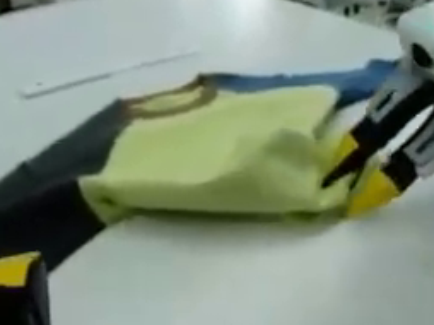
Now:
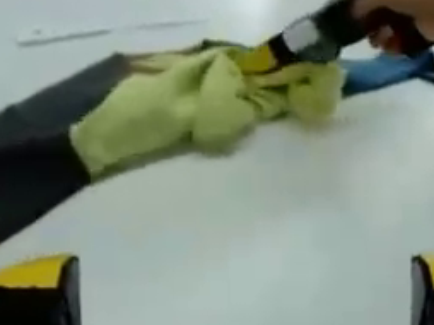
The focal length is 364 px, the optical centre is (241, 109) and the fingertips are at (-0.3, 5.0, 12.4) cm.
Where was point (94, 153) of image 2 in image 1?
[105, 202]
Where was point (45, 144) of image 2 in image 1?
[58, 197]
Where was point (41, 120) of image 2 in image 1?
[53, 174]
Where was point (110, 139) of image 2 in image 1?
[119, 187]
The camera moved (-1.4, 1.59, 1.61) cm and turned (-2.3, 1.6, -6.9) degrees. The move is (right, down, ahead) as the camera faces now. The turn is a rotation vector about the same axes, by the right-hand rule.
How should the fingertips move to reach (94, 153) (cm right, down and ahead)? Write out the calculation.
In image 1: (105, 202)
Lens distortion: too large to triangulate
Estimated depth ≈ 23.5 cm
Right of the camera ≈ -10.1 cm
Down from the camera ≈ 3.0 cm
From the fingertips = (right, down, depth) − fingertips = (-10.1, 3.0, 23.5) − (-0.3, 5.0, 12.4) = (-9.8, -2.0, 11.1) cm
Is that point where the fingertips would close? no
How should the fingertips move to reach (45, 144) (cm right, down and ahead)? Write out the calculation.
In image 1: (58, 197)
Lens distortion: too large to triangulate
Estimated depth ≈ 22.7 cm
Right of the camera ≈ -13.7 cm
Down from the camera ≈ 2.4 cm
From the fingertips = (right, down, depth) − fingertips = (-13.7, 2.4, 22.7) − (-0.3, 5.0, 12.4) = (-13.4, -2.6, 10.3) cm
Is that point where the fingertips would close? no
